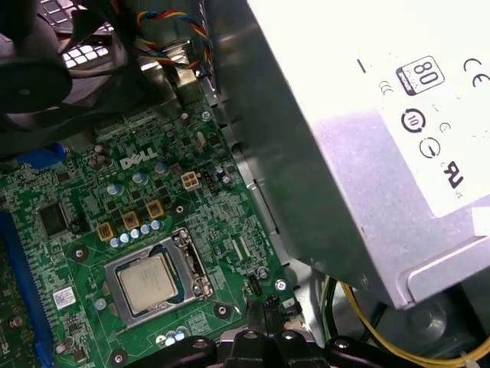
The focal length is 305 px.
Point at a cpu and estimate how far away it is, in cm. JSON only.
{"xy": [148, 280], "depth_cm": 20.3}
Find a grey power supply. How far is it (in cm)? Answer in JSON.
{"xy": [360, 146], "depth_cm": 7.9}
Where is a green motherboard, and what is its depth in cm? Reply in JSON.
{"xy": [145, 200], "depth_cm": 21.6}
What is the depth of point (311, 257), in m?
0.15
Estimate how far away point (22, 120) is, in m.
0.15
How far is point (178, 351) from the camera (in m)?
0.10
